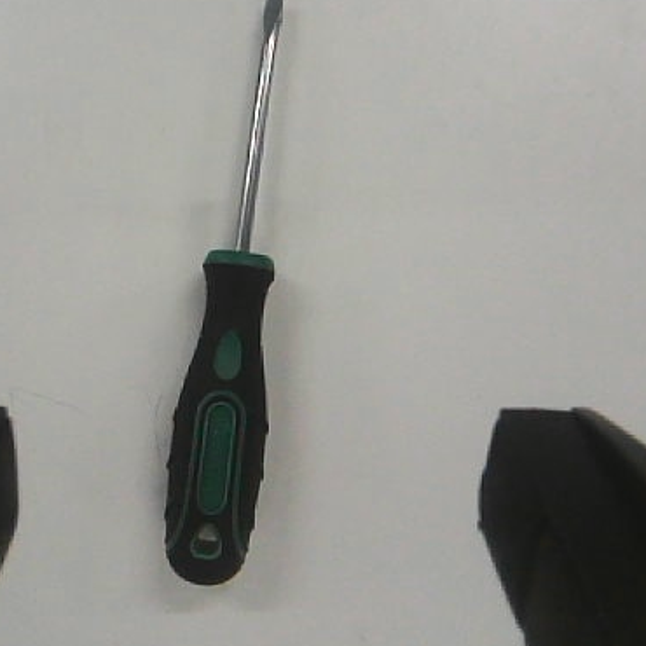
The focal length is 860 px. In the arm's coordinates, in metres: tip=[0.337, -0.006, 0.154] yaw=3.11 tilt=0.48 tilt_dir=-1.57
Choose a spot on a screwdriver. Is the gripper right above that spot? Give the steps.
Screwdriver: at (215, 463)
Where the gripper would land: (257, 388)
Error right in the picture: about -0.013 m
Error up in the picture: about -0.023 m
Picture right, in the arm's axes = (cos(yaw), sin(yaw)) = (cos(3.11), sin(3.11)) = (-1.000, 0.032)
Picture up, in the arm's axes = (-sin(yaw), cos(yaw)) = (-0.032, -1.000)
Move = error right * picture right + error up * picture up = -0.013 * (-1.000, 0.032) + (-0.023) * (-0.032, -1.000) = (0.014, 0.023) m
Goal = tip + move = (0.337, -0.006) + (0.014, 0.023) = (0.351, 0.017) m
Distance to move = sqrt(0.014^2 + 0.023^2) = 0.027 m
Lined up (within 0.02 m)? 0.027 >= 0.02, so no
